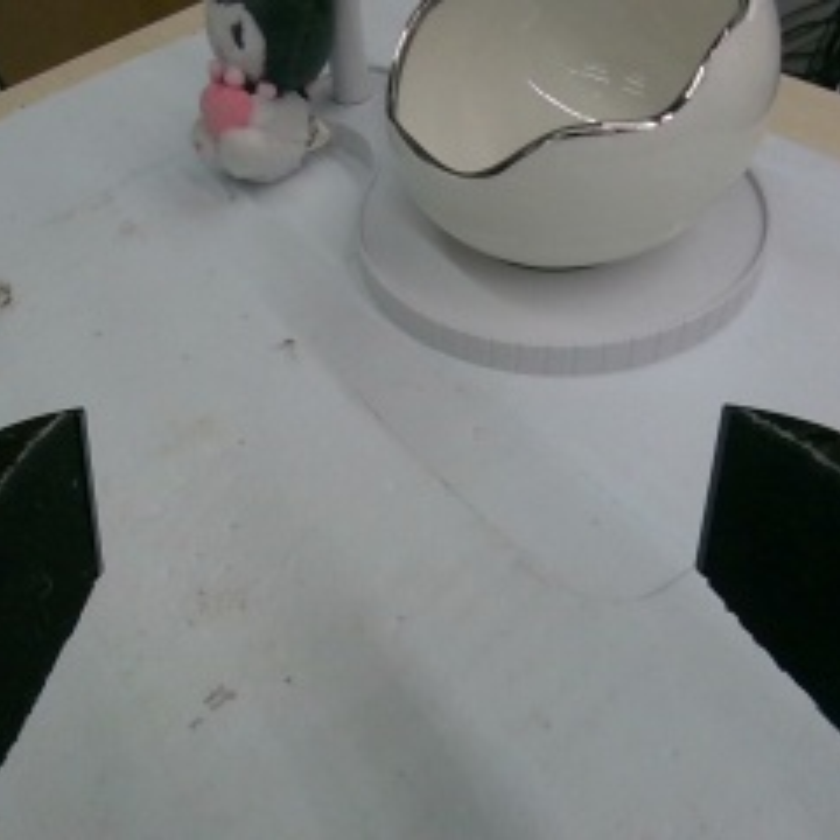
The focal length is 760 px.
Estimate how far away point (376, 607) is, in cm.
23.3
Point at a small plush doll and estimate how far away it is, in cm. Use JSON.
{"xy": [260, 131], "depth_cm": 35.9}
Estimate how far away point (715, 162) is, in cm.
24.0
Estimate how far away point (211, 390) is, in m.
0.303
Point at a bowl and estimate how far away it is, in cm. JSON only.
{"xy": [621, 134], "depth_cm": 22.3}
